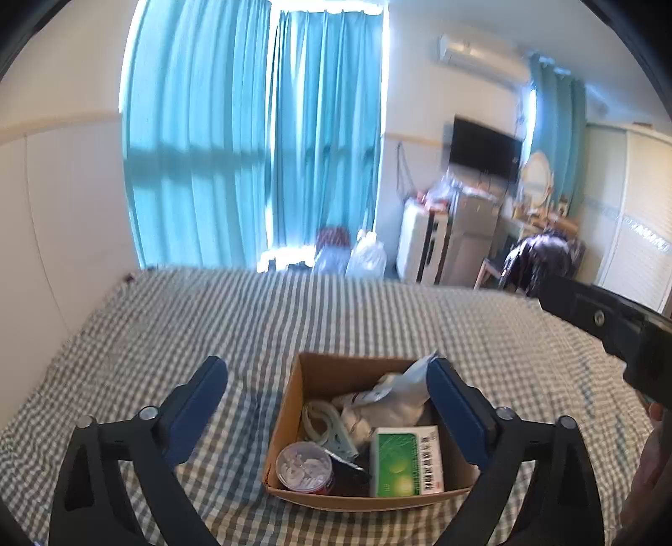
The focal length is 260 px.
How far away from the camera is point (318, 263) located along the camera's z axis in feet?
6.68

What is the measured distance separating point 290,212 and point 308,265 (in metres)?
0.55

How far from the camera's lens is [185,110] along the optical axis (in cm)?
78.1

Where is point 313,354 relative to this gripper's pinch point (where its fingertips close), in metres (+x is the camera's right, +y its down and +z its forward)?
(-0.017, 0.054, 0.207)

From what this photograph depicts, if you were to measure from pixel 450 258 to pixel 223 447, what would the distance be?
1995 millimetres

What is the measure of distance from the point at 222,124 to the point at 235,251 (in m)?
0.77

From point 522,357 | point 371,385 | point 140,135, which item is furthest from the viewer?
point 140,135

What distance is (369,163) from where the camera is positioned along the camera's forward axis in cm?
206.7

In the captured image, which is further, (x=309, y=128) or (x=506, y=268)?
(x=309, y=128)

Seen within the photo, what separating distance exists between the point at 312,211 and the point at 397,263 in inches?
35.57

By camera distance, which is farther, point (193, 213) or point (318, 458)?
point (193, 213)

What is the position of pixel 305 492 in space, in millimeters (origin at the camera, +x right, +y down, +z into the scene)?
(-22, 211, 206)

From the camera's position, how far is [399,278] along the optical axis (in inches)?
83.03

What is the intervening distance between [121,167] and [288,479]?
816mm

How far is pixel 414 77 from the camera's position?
1.52 meters

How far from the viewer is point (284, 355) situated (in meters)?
0.45

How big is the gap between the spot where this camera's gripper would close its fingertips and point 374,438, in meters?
0.21

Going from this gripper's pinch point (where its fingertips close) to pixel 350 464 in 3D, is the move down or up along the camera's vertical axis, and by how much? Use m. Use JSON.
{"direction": "down", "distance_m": 0.168}

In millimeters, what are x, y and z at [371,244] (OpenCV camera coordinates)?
(299, -293, 1695)

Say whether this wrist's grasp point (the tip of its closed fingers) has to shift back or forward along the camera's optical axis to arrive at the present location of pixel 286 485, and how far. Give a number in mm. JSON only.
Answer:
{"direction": "forward", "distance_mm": 81}

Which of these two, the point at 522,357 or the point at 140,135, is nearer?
the point at 522,357

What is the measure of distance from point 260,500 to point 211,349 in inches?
11.46

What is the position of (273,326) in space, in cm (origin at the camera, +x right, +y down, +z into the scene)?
(-10.7, 7.8, 51.2)

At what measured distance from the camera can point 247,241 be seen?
1754 mm

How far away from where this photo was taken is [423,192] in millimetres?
2010

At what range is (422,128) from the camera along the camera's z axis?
1.75 meters

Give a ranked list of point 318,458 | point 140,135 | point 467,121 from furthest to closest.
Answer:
point 467,121 > point 140,135 > point 318,458
